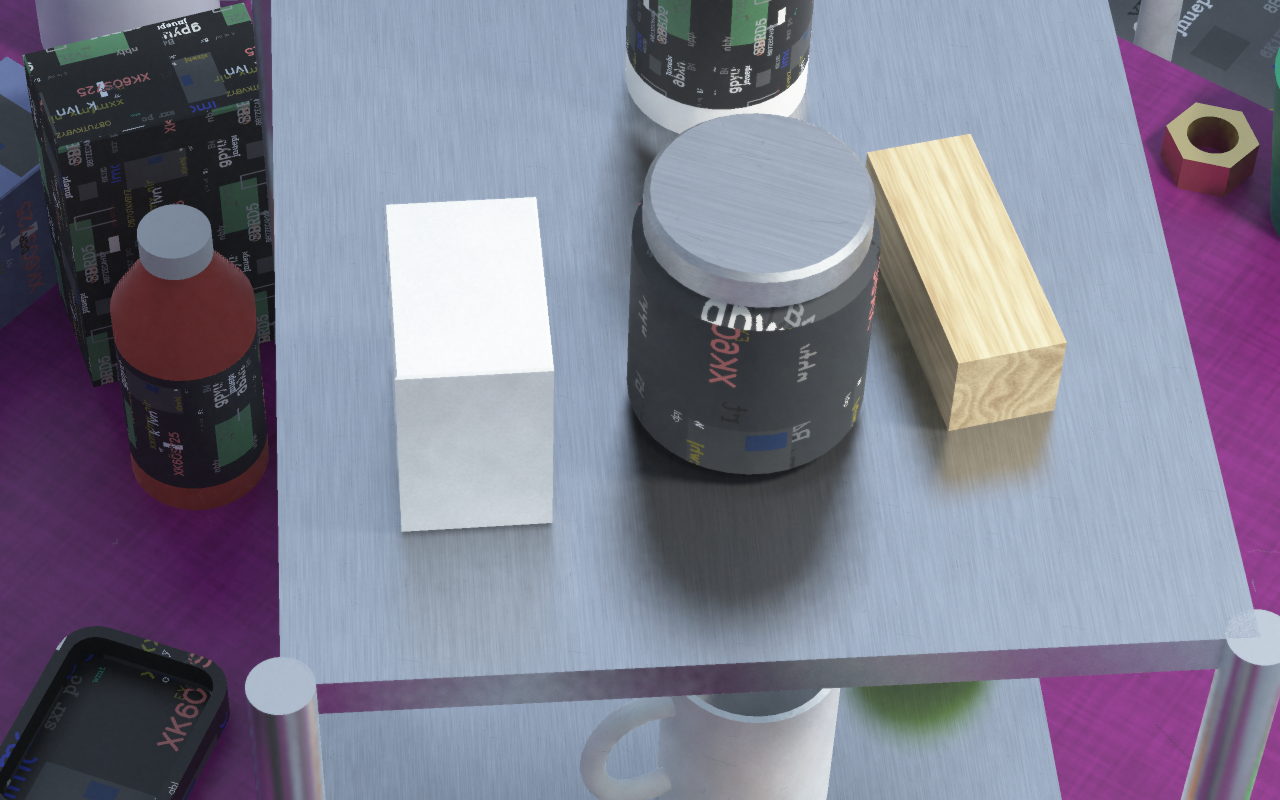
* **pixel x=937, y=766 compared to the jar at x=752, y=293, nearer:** jar at x=752, y=293
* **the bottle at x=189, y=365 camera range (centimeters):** 140
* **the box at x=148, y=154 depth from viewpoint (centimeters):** 142
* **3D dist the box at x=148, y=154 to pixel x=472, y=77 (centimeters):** 28
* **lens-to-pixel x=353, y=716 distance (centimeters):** 139
